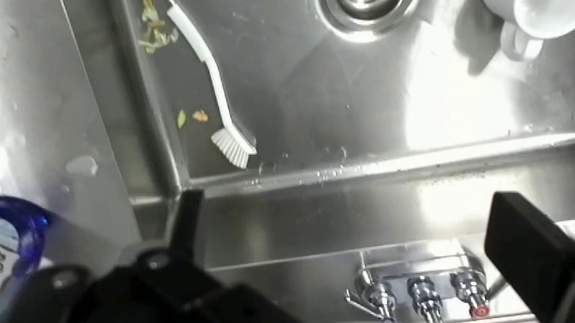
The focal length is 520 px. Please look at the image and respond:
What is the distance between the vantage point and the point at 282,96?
0.70 metres

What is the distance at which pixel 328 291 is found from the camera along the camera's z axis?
66.0 centimetres

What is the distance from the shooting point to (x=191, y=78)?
679 mm

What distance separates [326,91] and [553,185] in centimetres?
30.9

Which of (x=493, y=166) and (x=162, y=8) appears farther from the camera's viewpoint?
(x=493, y=166)

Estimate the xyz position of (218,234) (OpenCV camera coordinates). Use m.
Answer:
(-0.092, 0.096, 0.691)

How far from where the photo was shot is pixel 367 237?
649mm

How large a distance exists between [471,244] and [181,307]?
0.60m

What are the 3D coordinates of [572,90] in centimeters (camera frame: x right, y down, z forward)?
(38.0, -9.6, 73.5)

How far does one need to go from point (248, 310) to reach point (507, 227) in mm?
92

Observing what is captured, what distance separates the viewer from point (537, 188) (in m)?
0.69

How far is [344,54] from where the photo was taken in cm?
68.3

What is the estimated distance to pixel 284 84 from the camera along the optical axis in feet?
2.28

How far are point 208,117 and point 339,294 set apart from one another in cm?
28.8

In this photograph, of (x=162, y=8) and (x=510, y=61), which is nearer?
(x=162, y=8)

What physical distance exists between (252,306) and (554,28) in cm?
60.3

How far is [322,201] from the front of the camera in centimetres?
72.4

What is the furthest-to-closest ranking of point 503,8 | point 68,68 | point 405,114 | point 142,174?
point 405,114 > point 142,174 > point 503,8 > point 68,68

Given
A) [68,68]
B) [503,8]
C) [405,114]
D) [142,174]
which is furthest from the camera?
[405,114]

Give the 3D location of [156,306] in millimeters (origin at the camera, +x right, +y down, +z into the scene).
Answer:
(-26, 29, 105)

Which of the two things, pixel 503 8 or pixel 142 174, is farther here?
pixel 142 174

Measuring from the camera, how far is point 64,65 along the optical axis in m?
0.49

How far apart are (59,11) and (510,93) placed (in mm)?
573
